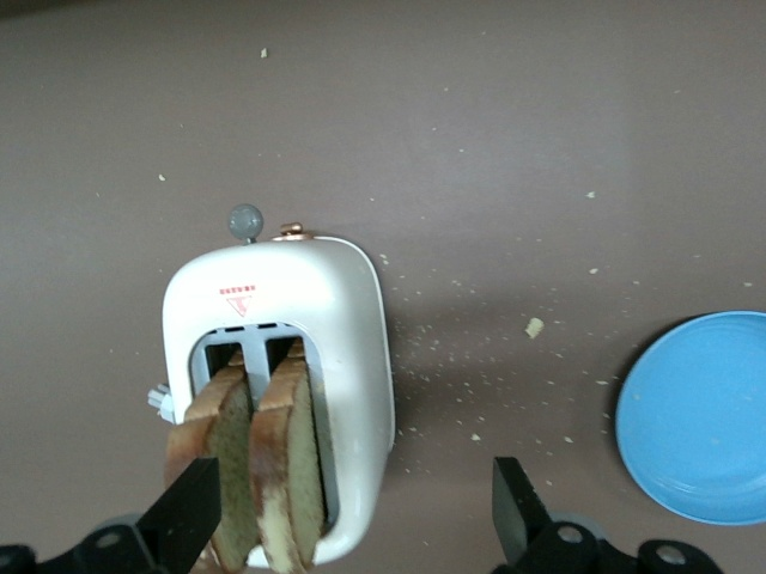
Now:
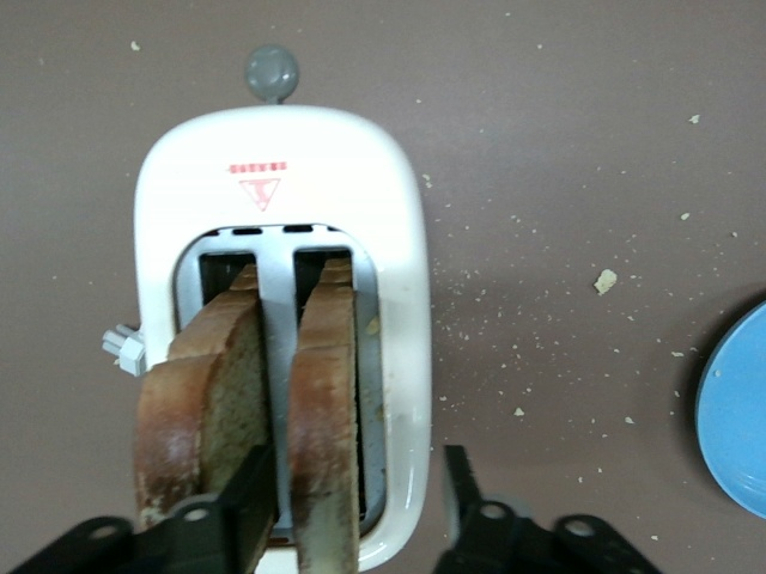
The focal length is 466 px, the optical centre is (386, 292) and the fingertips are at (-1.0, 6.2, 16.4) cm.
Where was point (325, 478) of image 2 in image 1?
[270, 488]
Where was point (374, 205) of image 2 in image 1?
[313, 307]
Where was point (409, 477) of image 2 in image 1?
[356, 491]
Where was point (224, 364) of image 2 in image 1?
[218, 421]
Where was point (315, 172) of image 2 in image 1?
[273, 290]
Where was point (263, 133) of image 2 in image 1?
[239, 267]
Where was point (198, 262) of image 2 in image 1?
[204, 351]
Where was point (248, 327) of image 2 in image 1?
[237, 392]
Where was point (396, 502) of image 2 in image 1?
[347, 509]
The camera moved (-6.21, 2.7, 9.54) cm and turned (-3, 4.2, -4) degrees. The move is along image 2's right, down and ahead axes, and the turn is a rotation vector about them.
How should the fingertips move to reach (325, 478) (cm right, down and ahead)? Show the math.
Same point in image 1: (270, 488)
Lens distortion: small
With the camera's turn undone = (270, 488) rotated by (3, -4.2, 4) degrees = (223, 454)
Disparity in x = 223 − 325 = -102 px
Pixels from centre = 223 − 386 = -163 px
Depth = (focal length × move right − pixels from centre × move ahead) ÷ disparity = (466 × (-6.21) − (-163) × 9.54) ÷ (-102) = (-2893.86 − (-1555.02)) ÷ (-102) = -1338.84 ÷ (-102) = 13.1 cm
Right of the camera = (x − centre x) × depth ÷ focal length = (325 − 386) × 13.1 ÷ 466 = -1.7 cm
Down from the camera = (y − centre y) × depth ÷ focal length = (478 − 292) × 13.1 ÷ 466 = 5.2 cm
From the fingertips = (right, down, depth) − fingertips = (-1.7, 5.2, 13.1) − (-1.0, 6.2, 16.4) = (-0.7, -1.0, -3.3) cm
Between the fingers? maybe
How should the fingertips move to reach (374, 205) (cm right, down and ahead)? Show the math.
Same point in image 1: (313, 307)
Lens distortion: small
With the camera's turn undone = (313, 307) rotated by (3, -4.2, 4) degrees = (278, 276)
Disparity in x = 278 − 374 = -96 px
Pixels from centre = 278 − 386 = -108 px
Depth = (focal length × move right − pixels from centre × move ahead) ÷ disparity = (466 × (-6.21) − (-108) × 9.54) ÷ (-96) = (-2893.86 − (-1030.32)) ÷ (-96) = -1863.54 ÷ (-96) = 19.4 cm
Right of the camera = (x − centre x) × depth ÷ focal length = (374 − 386) × 19.4 ÷ 466 = -0.5 cm
Down from the camera = (y − centre y) × depth ÷ focal length = (205 − 292) × 19.4 ÷ 466 = -3.6 cm
From the fingertips = (right, down, depth) − fingertips = (-0.5, -3.6, 19.4) − (-1.0, 6.2, 16.4) = (0.5, -9.8, 3.0) cm
Between the fingers? no
